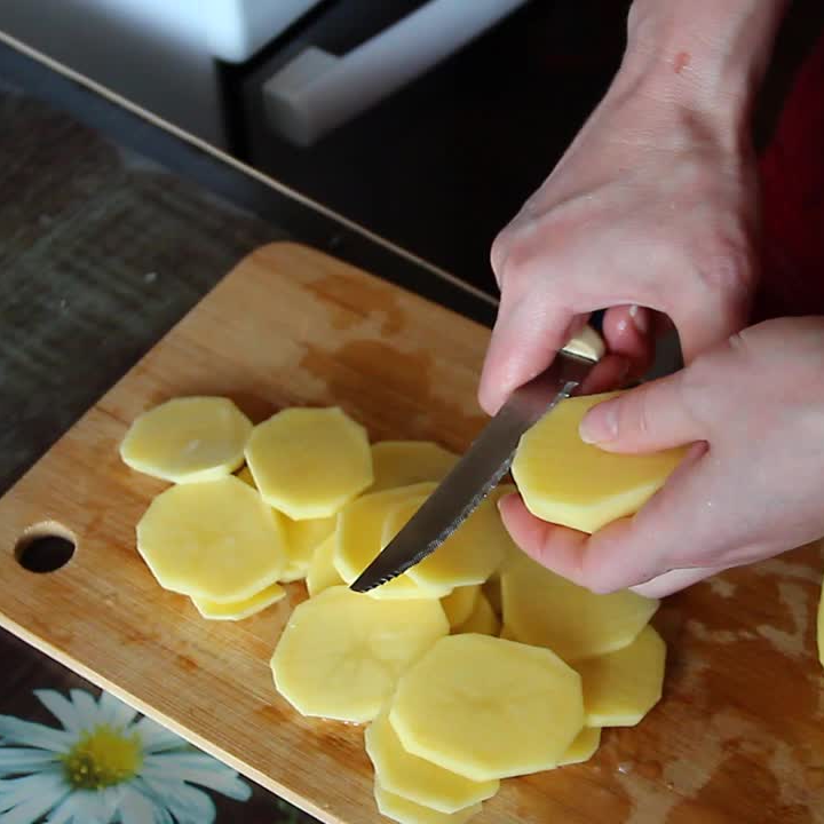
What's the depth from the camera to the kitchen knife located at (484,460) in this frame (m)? 0.669 meters
